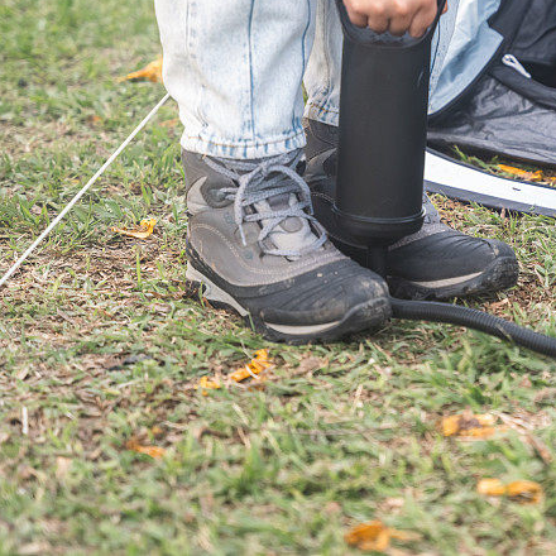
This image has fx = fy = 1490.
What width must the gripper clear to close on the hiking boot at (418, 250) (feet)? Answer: I'd say 0.3 ft.
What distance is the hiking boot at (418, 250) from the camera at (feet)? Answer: 5.1 ft or so.
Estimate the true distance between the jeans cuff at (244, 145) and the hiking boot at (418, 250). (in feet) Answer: Close to 0.7 ft.
